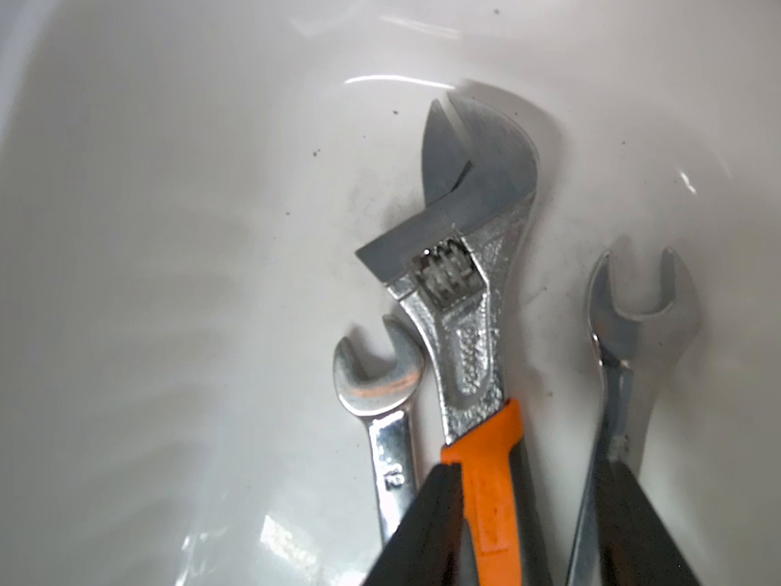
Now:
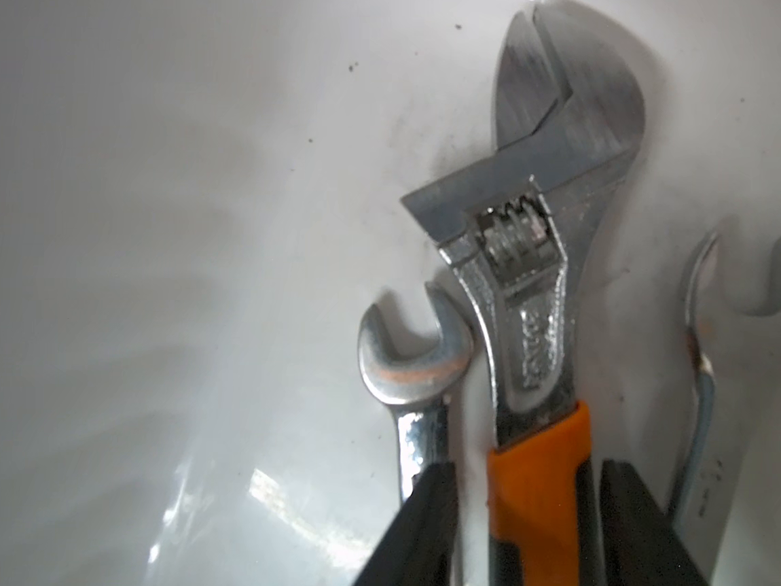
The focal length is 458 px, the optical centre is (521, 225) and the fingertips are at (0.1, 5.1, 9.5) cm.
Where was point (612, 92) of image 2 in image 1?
[513, 151]
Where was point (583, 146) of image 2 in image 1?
[491, 196]
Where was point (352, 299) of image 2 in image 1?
[326, 335]
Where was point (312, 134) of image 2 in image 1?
[288, 209]
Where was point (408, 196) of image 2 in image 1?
[361, 249]
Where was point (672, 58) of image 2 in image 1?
[563, 116]
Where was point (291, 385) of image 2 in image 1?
[284, 411]
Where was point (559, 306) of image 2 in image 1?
[485, 322]
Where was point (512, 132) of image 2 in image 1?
[436, 192]
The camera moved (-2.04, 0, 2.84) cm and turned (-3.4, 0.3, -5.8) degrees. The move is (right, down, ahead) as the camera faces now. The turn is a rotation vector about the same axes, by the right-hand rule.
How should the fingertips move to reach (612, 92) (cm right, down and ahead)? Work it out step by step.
In image 1: (513, 151)
Lens distortion: small
With the camera's turn undone = (513, 151) rotated by (3.4, -0.3, 5.8) degrees = (519, 122)
Disparity in x = 519 - 612 = -93 px
Pixels from centre = 519 - 521 = -2 px
Depth = (focal length · move right - pixels from centre · move ahead) / disparity = (458 · (-2.04) - (-2) · 2.84) / (-93) = (-934.32 - (-5.68)) / (-93) = -928.64 / (-93) = 10.0 cm
Right of the camera ≈ 2.0 cm
Down from the camera ≈ -2.7 cm
From the fingertips = (right, down, depth) - fingertips = (2.0, -2.7, 10.0) - (0.1, 5.1, 9.5) = (1.9, -7.8, 0.5) cm
If I closed now, would that point be between the fingertips? no
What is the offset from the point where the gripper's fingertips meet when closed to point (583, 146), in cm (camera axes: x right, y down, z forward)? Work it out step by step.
In image 1: (491, 196)
Lens distortion: small
With the camera's turn undone = (491, 196) rotated by (3.4, -0.3, 5.8) degrees = (493, 166)
Disparity in x = 493 - 583 = -90 px
Pixels from centre = 493 - 521 = -28 px
Depth = (focal length · move right - pixels from centre · move ahead) / disparity = (458 · (-2.04) - (-28) · 2.84) / (-90) = (-934.32 - (-79.52)) / (-90) = -854.8 / (-90) = 9.5 cm
Right of the camera = (x - centre x) · depth / focal length = (583 - 521) · 9.5 / 458 = 1.3 cm
Down from the camera = (y - centre y) · depth / focal length = (146 - 225) · 9.5 / 458 = -1.6 cm
From the fingertips = (right, down, depth) - fingertips = (1.3, -1.6, 9.5) - (0.1, 5.1, 9.5) = (1.2, -6.7, 0.0) cm
If I closed now, would that point be between the fingertips? no
